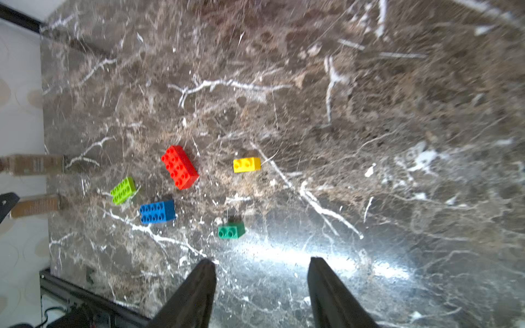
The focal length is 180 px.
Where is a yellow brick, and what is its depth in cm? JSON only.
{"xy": [245, 164], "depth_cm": 24.4}
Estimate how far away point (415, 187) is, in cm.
18.4
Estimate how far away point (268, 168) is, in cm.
25.1
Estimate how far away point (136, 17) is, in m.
0.366
